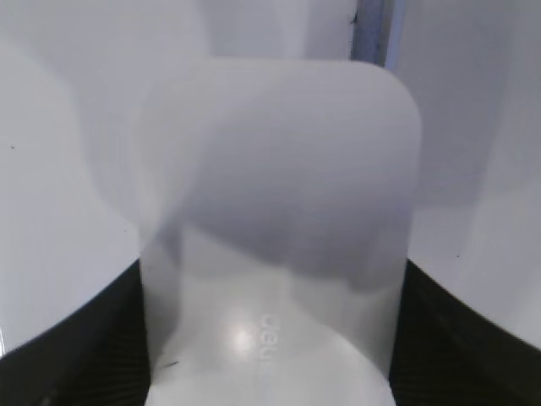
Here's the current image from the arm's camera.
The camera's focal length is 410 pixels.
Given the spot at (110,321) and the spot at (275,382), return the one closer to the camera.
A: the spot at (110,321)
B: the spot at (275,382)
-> A
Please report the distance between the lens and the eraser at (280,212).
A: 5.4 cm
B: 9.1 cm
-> B
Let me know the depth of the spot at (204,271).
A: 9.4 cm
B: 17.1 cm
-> A
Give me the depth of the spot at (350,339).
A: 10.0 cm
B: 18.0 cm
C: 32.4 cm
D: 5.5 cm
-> A
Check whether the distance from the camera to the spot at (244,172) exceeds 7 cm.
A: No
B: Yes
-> B
